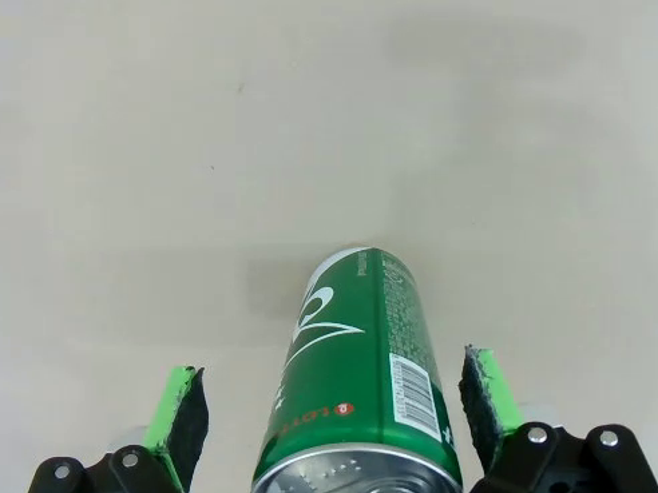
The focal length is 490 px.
From the look of it, point <499, 357> is 21.0 cm from the camera.
From the look of it, the green can at <363, 392> is 10.6 cm from the camera.
From the look of it, point <645, 80> is 16.2 cm from the camera.
From the look of it, point <464, 186> is 19.4 cm from the camera.
